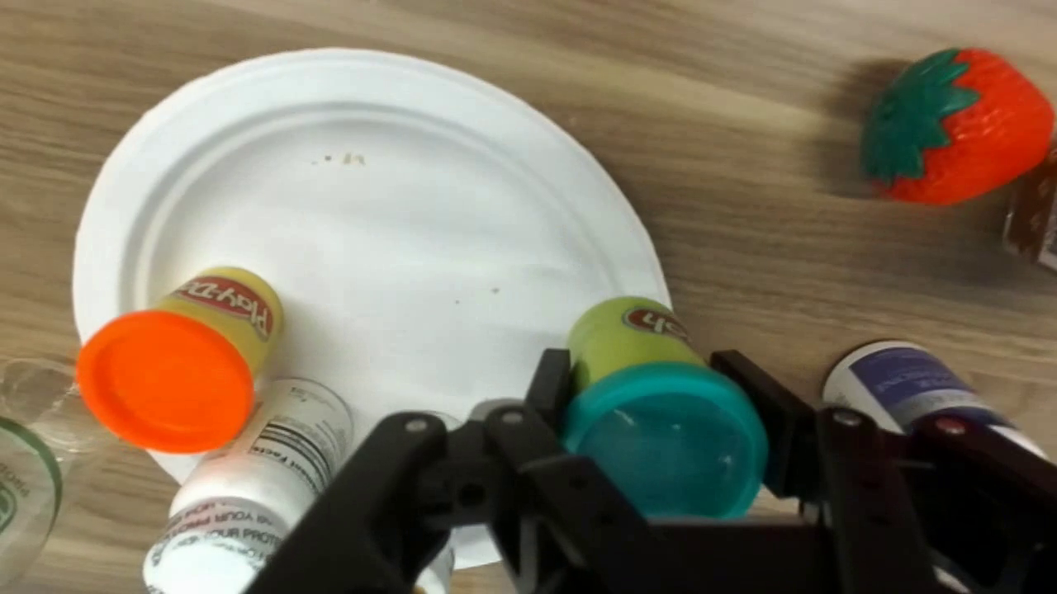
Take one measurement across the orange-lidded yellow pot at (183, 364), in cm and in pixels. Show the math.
True size: about 5.1 cm
Edges: (157, 303), (229, 442)
Size in pixels = sqrt((229 - 157)^2 + (442 - 303)^2) = 157 px
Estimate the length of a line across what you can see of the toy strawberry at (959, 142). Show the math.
True size: about 4.3 cm
Edges: (918, 60), (985, 193)
Size in pixels = sqrt((985 - 918)^2 + (193 - 60)^2) = 149 px
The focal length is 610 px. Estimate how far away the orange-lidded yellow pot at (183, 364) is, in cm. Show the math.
Depth = focal length * true size / size in pixels = 610 * 5.1 / 157 = 19.8 cm
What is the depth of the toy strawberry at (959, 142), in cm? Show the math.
Depth = focal length * true size / size in pixels = 610 * 4.3 / 149 = 17.6 cm
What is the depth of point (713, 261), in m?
0.226
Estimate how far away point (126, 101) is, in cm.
20.6
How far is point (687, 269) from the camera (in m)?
0.228
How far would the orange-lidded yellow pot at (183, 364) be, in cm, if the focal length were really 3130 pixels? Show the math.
Depth = focal length * true size / size in pixels = 3130 * 5.1 / 157 = 101.7 cm
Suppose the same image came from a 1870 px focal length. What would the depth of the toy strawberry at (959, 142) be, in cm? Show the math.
Depth = focal length * true size / size in pixels = 1870 * 4.3 / 149 = 54.0 cm
